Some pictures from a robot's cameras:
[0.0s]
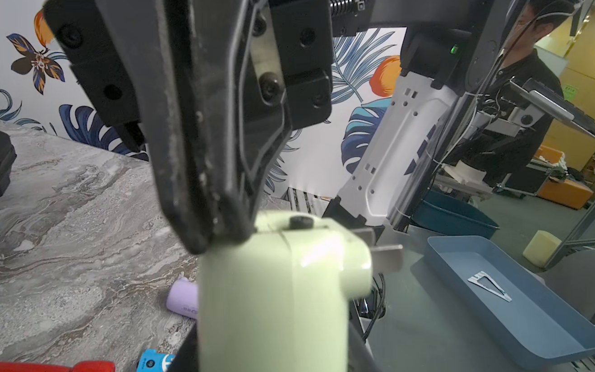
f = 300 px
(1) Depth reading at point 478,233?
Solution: Roughly 34.3 inches.
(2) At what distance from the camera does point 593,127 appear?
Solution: Roughly 22.9 inches.
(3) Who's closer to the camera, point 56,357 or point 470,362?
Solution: Point 56,357.
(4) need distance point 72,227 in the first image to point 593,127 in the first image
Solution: Roughly 35.1 inches.
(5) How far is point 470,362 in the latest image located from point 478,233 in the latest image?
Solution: Roughly 17.4 inches.
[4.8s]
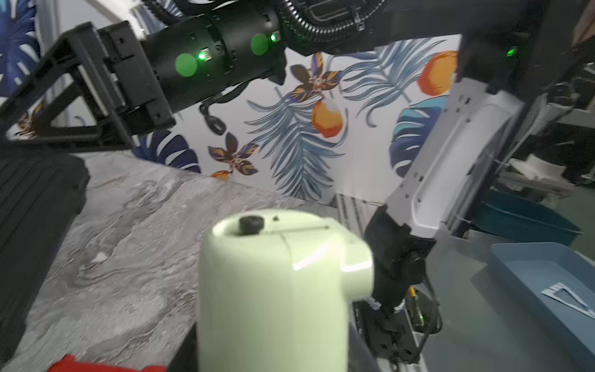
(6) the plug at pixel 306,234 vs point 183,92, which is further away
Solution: Point 183,92.
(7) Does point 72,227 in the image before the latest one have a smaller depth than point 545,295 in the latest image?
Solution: Yep.
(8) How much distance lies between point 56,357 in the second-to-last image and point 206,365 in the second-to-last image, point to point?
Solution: Roughly 13.3 inches.
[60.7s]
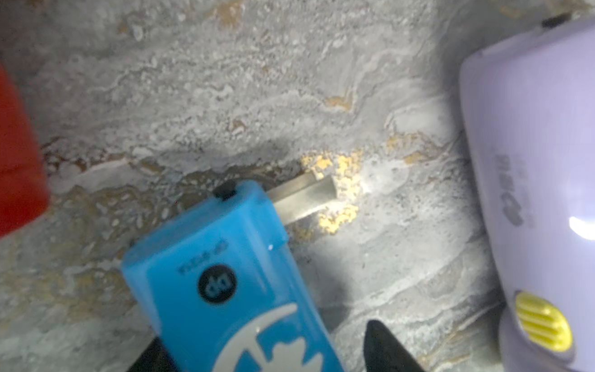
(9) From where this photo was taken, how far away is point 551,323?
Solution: Roughly 3.6 inches.
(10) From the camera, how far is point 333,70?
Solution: Roughly 3.3 inches.
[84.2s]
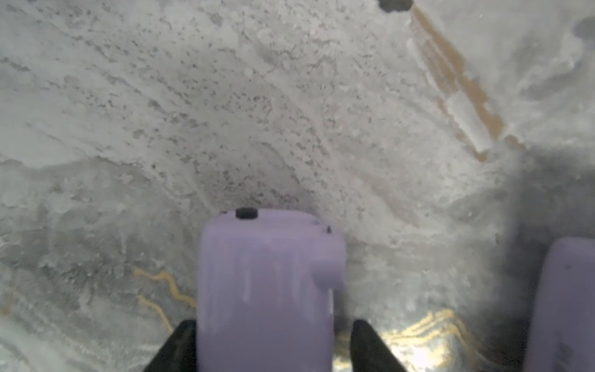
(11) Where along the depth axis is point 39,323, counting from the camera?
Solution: Roughly 4.2 inches.
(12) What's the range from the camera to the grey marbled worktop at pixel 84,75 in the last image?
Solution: Roughly 3.7 inches.
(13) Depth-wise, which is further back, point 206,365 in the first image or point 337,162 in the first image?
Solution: Point 337,162 in the first image.
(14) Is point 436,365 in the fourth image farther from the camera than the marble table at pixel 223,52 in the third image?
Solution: Yep.
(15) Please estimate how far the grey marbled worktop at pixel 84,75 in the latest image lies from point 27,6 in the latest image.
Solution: Roughly 1.1 inches.
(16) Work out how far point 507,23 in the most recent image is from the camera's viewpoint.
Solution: Roughly 3.6 inches.
